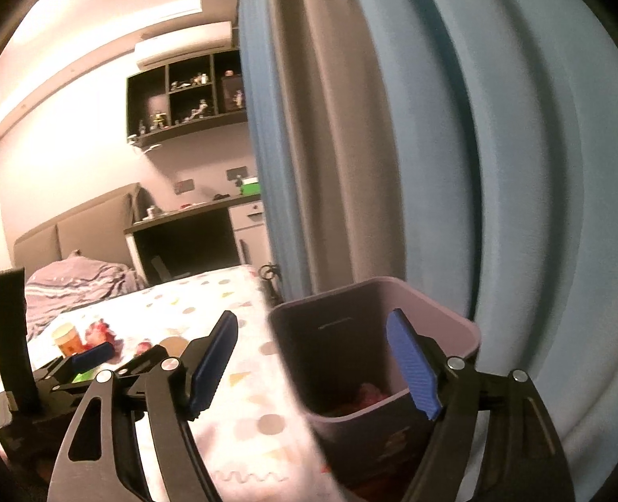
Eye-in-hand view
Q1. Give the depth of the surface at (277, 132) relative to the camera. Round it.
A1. The depth is 57 cm.

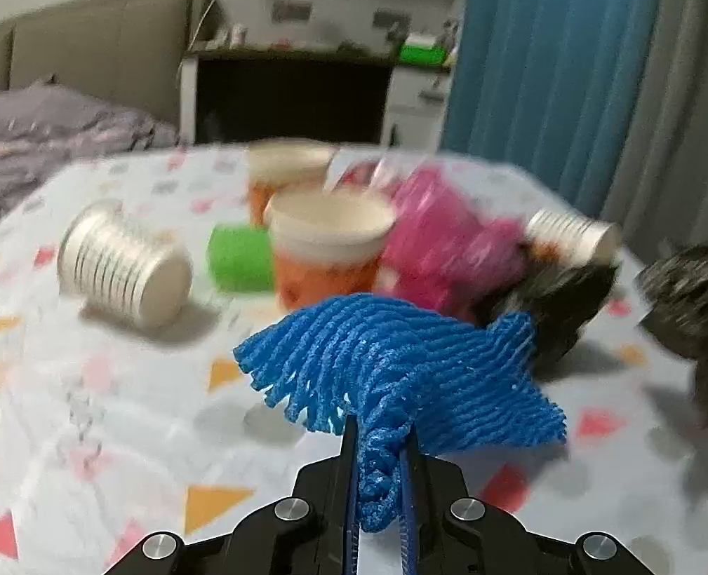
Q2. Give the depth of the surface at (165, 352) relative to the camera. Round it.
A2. The depth is 24 cm.

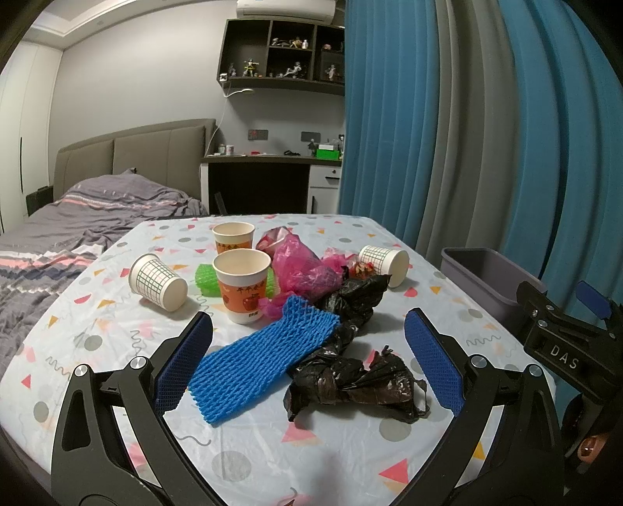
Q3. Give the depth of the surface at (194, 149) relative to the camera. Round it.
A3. The depth is 155 cm.

